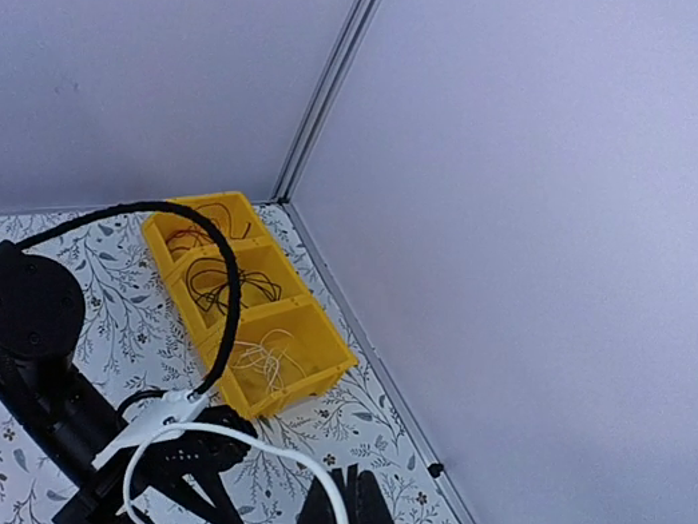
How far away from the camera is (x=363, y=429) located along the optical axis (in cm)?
62.9

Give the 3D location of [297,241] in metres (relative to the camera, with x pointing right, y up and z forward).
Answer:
(-0.097, 0.039, 0.858)

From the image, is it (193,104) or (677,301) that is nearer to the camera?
(677,301)

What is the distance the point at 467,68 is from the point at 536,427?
474 millimetres

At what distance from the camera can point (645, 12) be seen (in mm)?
358

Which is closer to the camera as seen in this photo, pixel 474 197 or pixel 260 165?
pixel 474 197

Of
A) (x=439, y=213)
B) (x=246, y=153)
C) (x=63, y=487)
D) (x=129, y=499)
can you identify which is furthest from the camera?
(x=246, y=153)

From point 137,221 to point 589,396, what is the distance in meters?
0.725

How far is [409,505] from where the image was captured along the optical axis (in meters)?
0.566

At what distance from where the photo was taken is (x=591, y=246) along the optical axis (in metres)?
0.450

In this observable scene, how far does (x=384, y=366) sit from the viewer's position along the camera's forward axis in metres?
0.739

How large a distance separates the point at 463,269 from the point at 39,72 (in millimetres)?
683

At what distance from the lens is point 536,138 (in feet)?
1.618

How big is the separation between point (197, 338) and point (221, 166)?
39.0 centimetres

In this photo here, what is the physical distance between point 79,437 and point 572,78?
560 mm

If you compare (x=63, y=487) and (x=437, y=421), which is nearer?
(x=63, y=487)

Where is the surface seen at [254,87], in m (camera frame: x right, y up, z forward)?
(-0.164, 0.304, 0.745)

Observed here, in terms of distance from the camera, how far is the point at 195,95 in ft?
2.302

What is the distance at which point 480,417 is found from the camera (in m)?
0.590

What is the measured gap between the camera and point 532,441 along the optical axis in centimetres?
51.9

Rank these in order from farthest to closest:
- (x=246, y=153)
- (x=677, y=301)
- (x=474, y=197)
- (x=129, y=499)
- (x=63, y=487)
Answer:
(x=246, y=153) > (x=474, y=197) > (x=63, y=487) > (x=677, y=301) > (x=129, y=499)

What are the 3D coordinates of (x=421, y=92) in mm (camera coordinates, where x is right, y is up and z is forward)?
(108, 247, 633)

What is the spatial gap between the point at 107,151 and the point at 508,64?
64.4 centimetres
